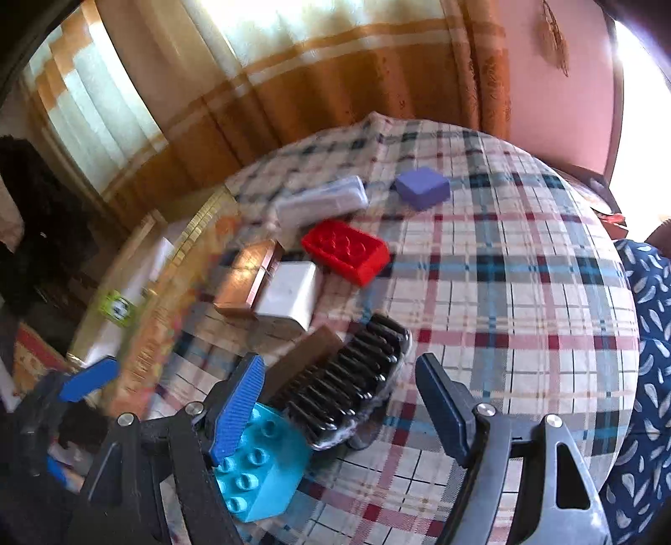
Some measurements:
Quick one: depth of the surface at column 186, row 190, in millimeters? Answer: About 831 millimeters.
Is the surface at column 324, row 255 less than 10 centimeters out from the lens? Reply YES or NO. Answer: NO.
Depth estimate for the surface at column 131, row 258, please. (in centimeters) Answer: I'd estimate 30.7 centimeters.
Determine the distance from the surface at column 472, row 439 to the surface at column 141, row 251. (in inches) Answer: It's about 18.0 inches.
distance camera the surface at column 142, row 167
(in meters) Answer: 0.753 meters or so.
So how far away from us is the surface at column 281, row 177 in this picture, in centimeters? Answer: That's 33.9 centimeters.
